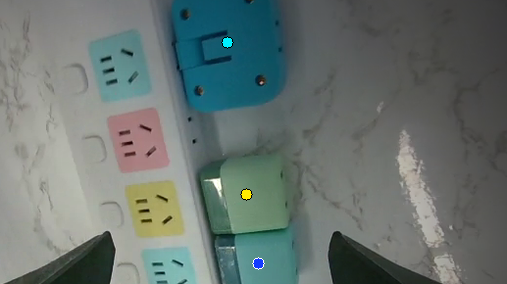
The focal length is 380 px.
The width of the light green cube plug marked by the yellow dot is 5.0 centimetres.
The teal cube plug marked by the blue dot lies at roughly 22.3 centimetres from the camera.
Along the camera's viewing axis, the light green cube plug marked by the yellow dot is 21.3 centimetres out.
